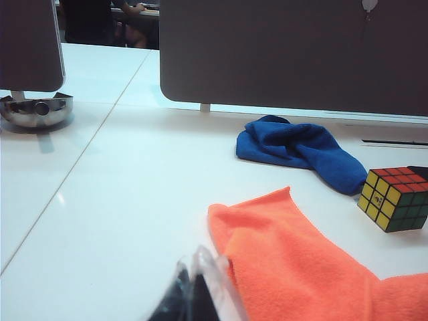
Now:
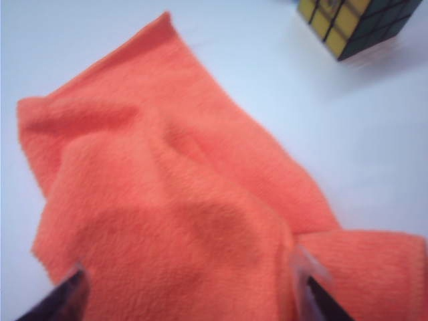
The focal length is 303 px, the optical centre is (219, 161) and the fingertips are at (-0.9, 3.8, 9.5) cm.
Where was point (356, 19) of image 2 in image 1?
[393, 207]
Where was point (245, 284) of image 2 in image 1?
[343, 295]
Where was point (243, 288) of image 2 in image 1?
[343, 294]
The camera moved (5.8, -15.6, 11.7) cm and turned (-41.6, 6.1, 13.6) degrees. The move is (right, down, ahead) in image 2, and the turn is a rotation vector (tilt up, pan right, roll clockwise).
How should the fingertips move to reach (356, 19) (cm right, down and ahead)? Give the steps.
Match in image 1: (393, 207)
Lens distortion: small
Corrected for the turn = (393, 207) rotated by (41.6, -6.1, -13.6) degrees = (363, -80)
Parallax in y = -80 - 19 = -99 px
Pixels from centre = -80 - 161 = -241 px
Depth = (focal length * move down - pixels from centre * move ahead) / parallax = (303 * (-15.6) - (-241) * 11.7) / (-99) = (-4726.8 - (-2819.7)) / (-99) = -1907.1 / (-99) = 19.3 cm
Right of the camera = (x - centre x) * depth / focal length = (356 - 219) * 19.3 / 303 = 8.7 cm
Down from the camera = (y - centre y) * depth / focal length = (19 - 161) * 19.3 / 303 = -9.0 cm
Offset = (right, down, depth) - fingertips = (8.7, -9.0, 19.3) - (-0.9, 3.8, 9.5) = (9.6, -12.8, 9.8) cm
If I closed now, would that point be between the fingertips? no
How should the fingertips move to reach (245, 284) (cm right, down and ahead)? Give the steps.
Match in image 1: (343, 295)
Lens distortion: small
Corrected for the turn = (343, 295) rotated by (41.6, -6.1, -13.6) degrees = (305, 37)
Parallax in y = 37 - 284 = -247 px
Pixels from centre = 37 - 161 = -124 px
Depth = (focal length * move down - pixels from centre * move ahead) / parallax = (303 * (-15.6) - (-124) * 11.7) / (-247) = (-4726.8 - (-1450.8)) / (-247) = -3276 / (-247) = 13.3 cm
Right of the camera = (x - centre x) * depth / focal length = (245 - 219) * 13.3 / 303 = 1.1 cm
Down from the camera = (y - centre y) * depth / focal length = (284 - 161) * 13.3 / 303 = 5.4 cm
Offset = (right, down, depth) - fingertips = (1.1, 5.4, 13.3) - (-0.9, 3.8, 9.5) = (2.0, 1.6, 3.8) cm
If I closed now, would that point be between the fingertips? no
